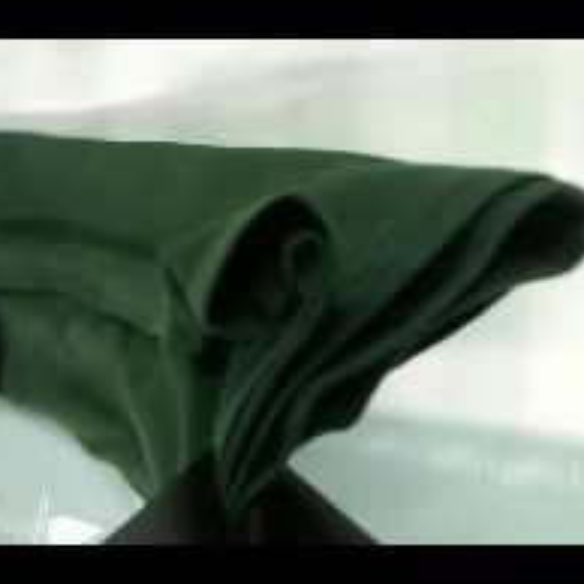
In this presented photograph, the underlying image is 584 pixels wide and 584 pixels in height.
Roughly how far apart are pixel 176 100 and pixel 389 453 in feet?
0.71

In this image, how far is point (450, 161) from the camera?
312 millimetres

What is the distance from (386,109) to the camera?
1.048 feet

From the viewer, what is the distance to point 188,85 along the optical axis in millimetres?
366

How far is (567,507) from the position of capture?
1.036ft

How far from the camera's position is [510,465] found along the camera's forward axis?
1.064ft

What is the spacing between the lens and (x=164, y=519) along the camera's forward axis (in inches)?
5.41

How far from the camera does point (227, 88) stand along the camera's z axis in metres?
0.36

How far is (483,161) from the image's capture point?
0.30 m

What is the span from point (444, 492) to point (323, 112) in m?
0.19

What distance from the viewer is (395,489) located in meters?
0.35

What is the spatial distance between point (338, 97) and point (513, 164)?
8.5cm

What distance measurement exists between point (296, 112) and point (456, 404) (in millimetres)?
160

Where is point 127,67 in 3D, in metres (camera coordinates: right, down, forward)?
(-0.091, -0.125, 0.384)

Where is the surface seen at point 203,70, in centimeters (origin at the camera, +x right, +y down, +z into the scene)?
(-4.6, -11.4, 36.0)

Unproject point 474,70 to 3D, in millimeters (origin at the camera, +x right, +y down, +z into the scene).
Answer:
(74, -91, 298)

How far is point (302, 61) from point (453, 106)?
0.251 feet
